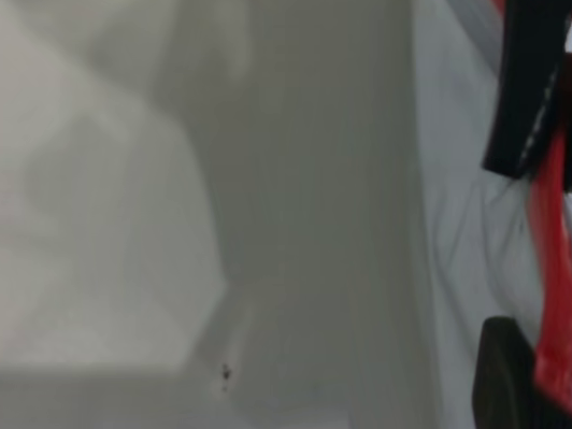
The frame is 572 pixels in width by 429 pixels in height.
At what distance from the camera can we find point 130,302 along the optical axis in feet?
0.650

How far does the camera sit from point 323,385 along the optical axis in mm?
214

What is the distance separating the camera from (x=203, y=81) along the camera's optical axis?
0.741 ft

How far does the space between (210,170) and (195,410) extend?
0.076m

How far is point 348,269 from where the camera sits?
228 mm

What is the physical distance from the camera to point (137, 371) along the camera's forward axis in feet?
0.635

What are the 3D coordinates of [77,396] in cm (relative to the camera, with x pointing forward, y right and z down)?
(18.6, -5.8, 5.1)

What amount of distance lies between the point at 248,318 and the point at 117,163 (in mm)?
64

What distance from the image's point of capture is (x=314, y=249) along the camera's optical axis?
8.87 inches

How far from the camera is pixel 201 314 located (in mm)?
205

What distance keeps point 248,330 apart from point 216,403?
24 mm

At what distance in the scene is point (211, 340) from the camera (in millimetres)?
205

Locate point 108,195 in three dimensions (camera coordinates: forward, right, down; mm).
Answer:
(204, -55, -6)

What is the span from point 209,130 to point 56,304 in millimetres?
75

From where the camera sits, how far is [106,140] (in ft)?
0.682

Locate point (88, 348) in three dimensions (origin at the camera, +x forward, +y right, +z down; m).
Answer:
(0.190, -0.057, 0.039)

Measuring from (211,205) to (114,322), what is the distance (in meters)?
0.048

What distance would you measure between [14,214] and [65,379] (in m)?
0.049
